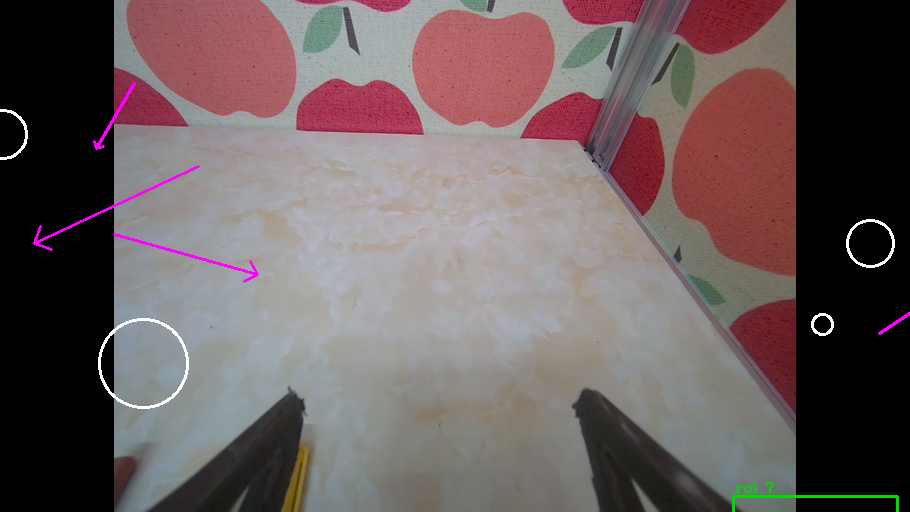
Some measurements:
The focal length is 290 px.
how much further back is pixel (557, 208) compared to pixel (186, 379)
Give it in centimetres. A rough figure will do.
14 cm
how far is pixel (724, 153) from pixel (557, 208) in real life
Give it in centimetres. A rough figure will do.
16 cm
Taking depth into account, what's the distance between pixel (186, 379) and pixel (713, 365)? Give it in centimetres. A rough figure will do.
34 cm
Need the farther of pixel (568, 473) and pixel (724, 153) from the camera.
pixel (724, 153)
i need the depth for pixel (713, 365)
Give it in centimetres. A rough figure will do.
21 cm
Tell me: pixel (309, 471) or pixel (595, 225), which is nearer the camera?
pixel (309, 471)
